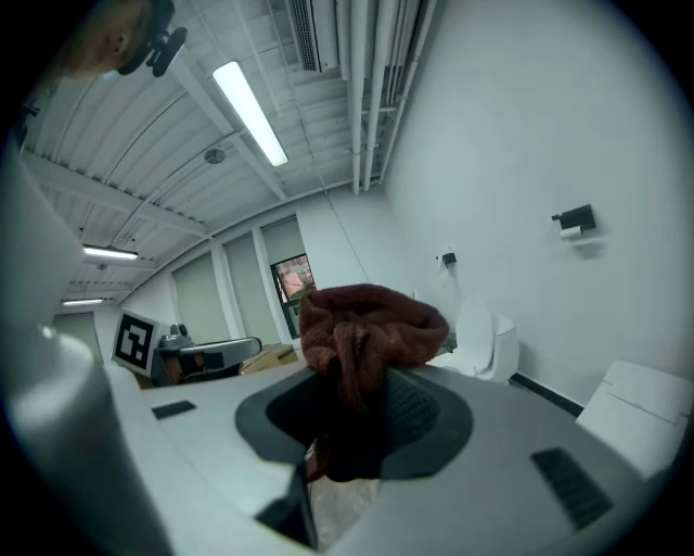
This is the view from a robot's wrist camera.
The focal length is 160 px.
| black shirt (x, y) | Not visible |
